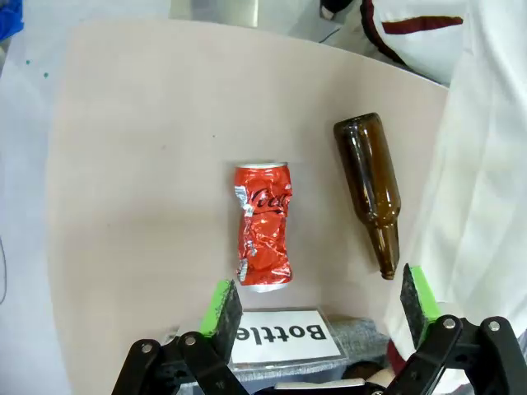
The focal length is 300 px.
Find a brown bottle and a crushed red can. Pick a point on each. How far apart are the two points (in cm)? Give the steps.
Brown bottle: at (359, 135), depth ≈ 22.9 cm
Crushed red can: at (262, 184), depth ≈ 22.7 cm
Offset in the image plane ≈ 8.8 cm
Depth offset = 22.9 - 22.7 = 0.2 cm
Distance = sqrt(offset in the image plane^2 + depth offset^2) = sqrt(8.8^2 + 0.2^2) = 8.8 cm
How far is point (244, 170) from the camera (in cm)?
22.8
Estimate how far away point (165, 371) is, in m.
0.09
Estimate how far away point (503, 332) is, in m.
0.07
